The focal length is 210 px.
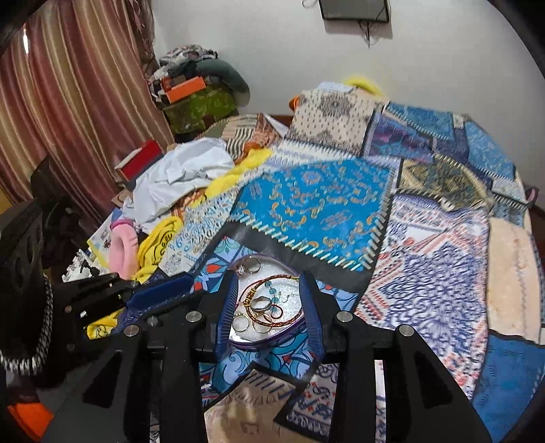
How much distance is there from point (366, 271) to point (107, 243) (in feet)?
3.013

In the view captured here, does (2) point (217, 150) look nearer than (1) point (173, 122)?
Yes

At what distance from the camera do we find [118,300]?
12.6 cm

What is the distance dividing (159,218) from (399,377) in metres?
0.738

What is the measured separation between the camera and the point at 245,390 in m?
0.148

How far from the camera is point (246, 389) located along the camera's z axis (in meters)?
0.148

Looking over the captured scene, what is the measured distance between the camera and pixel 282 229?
28.7 centimetres

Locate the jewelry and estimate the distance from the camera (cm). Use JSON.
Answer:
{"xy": [261, 307], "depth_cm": 20.4}

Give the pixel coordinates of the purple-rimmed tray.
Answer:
(273, 341)

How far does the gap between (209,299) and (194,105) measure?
5.078 ft

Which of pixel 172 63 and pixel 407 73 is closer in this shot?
pixel 407 73

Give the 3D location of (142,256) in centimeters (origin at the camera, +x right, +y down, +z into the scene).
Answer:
(-35.9, 9.1, 54.1)

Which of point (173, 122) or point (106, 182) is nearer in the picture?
point (106, 182)

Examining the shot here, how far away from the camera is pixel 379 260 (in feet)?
0.747

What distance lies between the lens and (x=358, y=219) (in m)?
0.264

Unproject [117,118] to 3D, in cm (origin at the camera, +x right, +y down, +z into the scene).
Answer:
(-119.3, -87.0, 122.8)

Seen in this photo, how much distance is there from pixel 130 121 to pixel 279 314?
6.011 ft

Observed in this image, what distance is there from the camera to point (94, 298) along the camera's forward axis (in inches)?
4.41

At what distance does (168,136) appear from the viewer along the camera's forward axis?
156.6 centimetres
